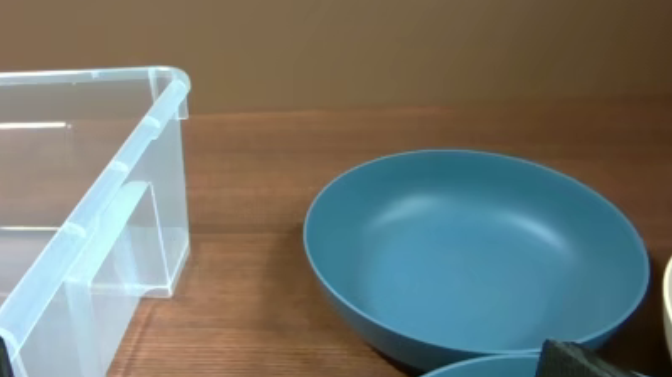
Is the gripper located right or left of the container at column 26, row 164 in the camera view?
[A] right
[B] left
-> [A]
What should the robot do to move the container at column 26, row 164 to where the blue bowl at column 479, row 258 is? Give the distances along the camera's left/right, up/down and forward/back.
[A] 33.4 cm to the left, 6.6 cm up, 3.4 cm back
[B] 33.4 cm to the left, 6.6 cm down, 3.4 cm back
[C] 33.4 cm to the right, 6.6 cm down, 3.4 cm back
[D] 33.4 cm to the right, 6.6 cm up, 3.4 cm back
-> [C]
